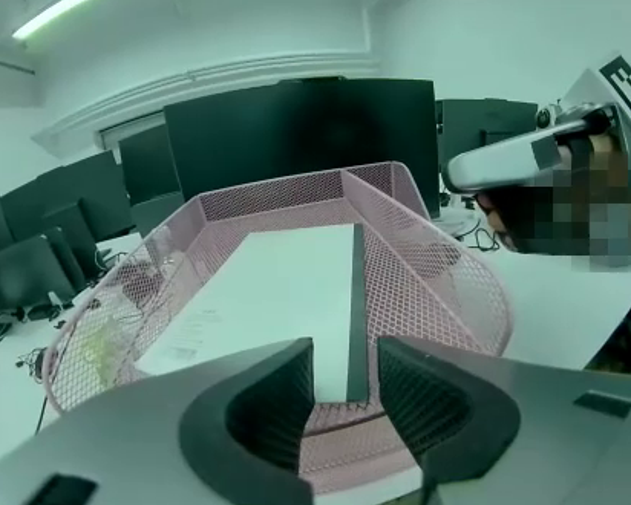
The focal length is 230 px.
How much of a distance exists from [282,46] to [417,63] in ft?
5.597

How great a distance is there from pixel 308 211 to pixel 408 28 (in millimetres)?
3265

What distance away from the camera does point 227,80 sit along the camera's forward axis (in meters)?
2.443

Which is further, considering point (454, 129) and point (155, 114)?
point (155, 114)

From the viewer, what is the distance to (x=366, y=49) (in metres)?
2.420

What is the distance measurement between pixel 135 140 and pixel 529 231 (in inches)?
41.04

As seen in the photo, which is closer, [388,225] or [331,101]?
[388,225]

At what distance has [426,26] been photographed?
1.665 metres

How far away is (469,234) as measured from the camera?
0.611m

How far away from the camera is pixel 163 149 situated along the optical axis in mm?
679

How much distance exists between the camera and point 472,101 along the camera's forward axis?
28.31 inches

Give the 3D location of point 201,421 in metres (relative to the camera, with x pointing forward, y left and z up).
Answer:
(0.054, 0.031, -0.046)

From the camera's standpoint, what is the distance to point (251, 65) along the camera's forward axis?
2327 mm

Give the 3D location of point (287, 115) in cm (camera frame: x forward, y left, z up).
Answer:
(35.9, 5.3, 23.5)

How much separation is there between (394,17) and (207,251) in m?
3.696

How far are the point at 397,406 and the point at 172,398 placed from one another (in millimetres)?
88

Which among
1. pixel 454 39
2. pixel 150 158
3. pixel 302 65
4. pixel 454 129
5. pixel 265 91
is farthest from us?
pixel 302 65

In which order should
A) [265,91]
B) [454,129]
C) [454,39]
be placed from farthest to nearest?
1. [454,39]
2. [454,129]
3. [265,91]

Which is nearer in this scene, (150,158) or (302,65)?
(150,158)

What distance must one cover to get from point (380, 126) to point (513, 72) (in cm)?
195.4

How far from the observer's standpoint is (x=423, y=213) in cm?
27.7

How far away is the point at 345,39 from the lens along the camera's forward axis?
7.604ft

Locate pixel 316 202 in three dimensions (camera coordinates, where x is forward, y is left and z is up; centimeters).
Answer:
(36.0, -0.1, 7.9)
